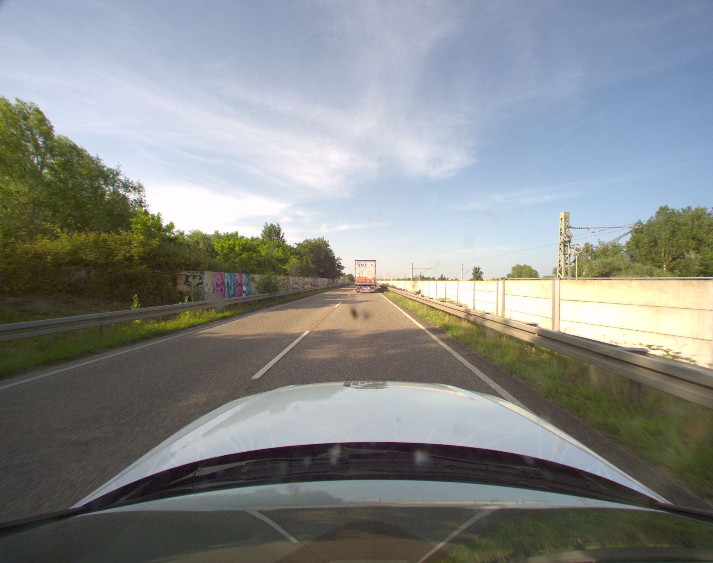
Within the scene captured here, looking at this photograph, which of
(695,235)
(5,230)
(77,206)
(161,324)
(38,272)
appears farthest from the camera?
(695,235)

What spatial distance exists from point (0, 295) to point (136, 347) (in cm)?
627

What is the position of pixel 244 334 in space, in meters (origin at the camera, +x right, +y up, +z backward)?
(-3.41, -1.59, -7.78)

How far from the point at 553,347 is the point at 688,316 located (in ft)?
33.1

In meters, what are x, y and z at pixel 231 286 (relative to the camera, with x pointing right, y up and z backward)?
(-8.54, -0.39, -17.47)

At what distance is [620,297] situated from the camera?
36.5 ft

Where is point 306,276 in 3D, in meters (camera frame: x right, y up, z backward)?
(-8.50, 0.59, -41.12)

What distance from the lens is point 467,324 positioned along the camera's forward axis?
28.7 feet

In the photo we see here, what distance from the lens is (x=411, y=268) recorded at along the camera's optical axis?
222 ft

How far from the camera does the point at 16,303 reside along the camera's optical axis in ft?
27.1

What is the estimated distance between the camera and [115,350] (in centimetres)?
613

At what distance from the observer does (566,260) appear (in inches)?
613

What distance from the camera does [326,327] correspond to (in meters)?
8.76

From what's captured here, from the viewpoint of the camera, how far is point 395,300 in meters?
19.6

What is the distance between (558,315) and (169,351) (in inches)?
630

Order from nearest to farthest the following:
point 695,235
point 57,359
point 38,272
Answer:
1. point 57,359
2. point 38,272
3. point 695,235

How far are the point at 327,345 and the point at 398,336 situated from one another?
212 cm

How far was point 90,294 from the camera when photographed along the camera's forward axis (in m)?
10.7

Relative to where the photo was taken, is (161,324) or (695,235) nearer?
(161,324)

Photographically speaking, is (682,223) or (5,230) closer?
(5,230)

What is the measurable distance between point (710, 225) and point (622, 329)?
208 ft

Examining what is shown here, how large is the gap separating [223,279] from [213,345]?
11.3 m

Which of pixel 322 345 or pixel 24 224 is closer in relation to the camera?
pixel 322 345
